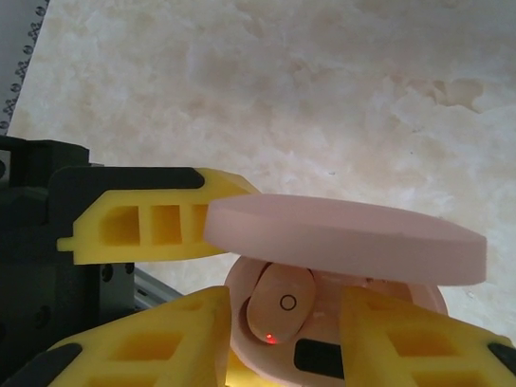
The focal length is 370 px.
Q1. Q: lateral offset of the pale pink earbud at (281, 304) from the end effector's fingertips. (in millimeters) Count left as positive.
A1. 1

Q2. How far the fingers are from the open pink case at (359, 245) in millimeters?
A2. 37

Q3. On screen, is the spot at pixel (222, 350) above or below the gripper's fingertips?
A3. below

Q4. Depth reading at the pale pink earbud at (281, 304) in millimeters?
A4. 95

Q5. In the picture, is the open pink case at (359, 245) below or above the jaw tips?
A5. above

